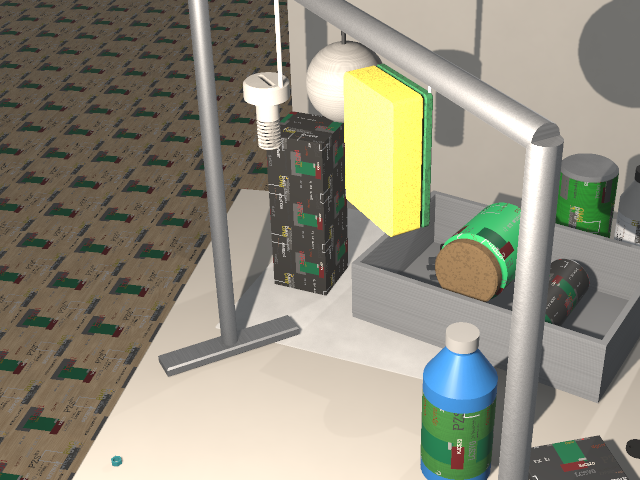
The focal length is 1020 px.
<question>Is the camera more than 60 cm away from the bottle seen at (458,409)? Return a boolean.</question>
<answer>true</answer>
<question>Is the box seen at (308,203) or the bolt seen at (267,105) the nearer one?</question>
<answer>bolt</answer>
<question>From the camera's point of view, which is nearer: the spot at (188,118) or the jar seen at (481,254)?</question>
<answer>jar seen at (481,254)</answer>
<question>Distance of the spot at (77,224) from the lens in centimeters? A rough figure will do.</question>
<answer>321</answer>
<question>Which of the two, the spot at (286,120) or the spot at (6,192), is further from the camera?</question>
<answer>spot at (6,192)</answer>
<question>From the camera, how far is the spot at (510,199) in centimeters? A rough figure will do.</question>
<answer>180</answer>
